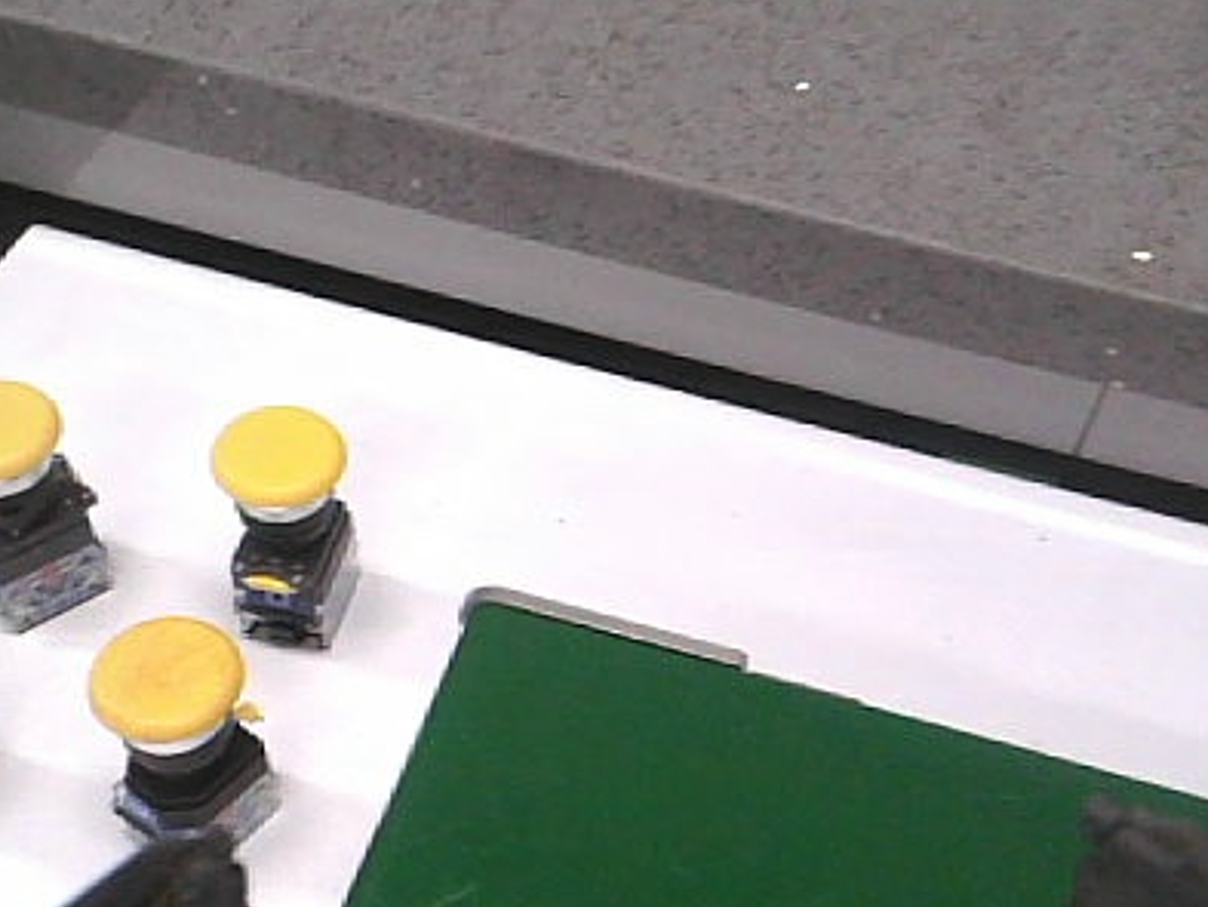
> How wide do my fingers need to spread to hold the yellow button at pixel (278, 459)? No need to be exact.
A grasp on the yellow button at pixel (278, 459) requires a jaw opening of about 4 cm.
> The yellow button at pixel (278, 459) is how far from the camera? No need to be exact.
The distance from the camera to the yellow button at pixel (278, 459) is 43 cm.
